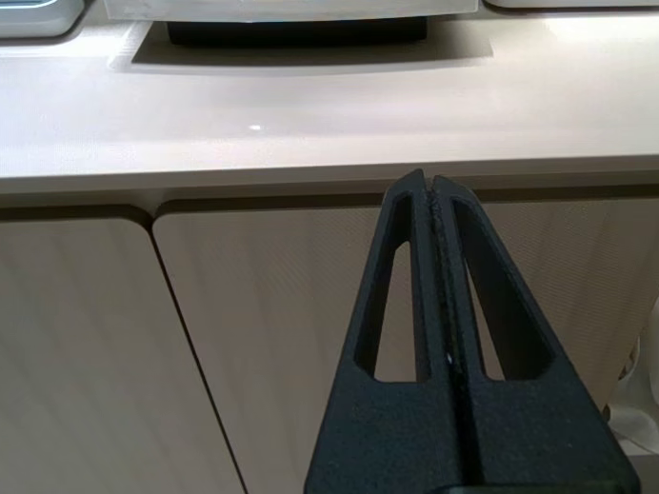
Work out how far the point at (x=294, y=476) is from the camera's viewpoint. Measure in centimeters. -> 75.9 centimeters.
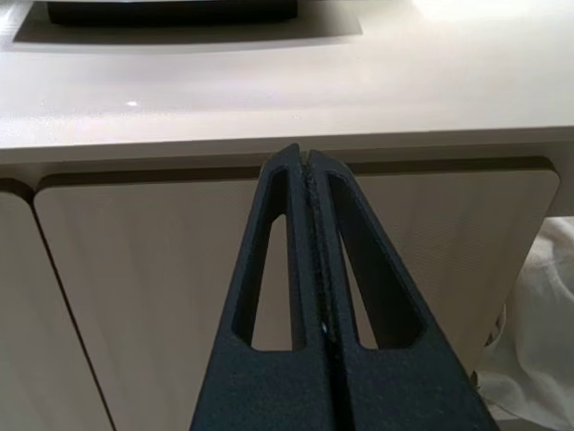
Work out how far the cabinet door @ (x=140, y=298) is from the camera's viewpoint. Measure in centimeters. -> 53.2 centimeters.
